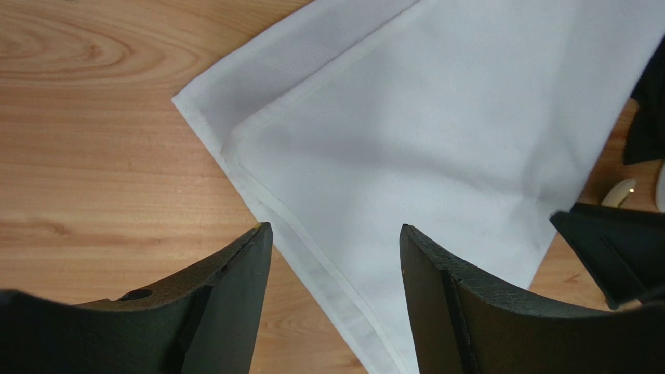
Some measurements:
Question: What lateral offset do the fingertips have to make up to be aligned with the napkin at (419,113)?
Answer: Right: 6.2 cm.

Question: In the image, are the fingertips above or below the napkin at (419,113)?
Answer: Below.

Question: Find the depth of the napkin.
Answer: 25.6 cm.

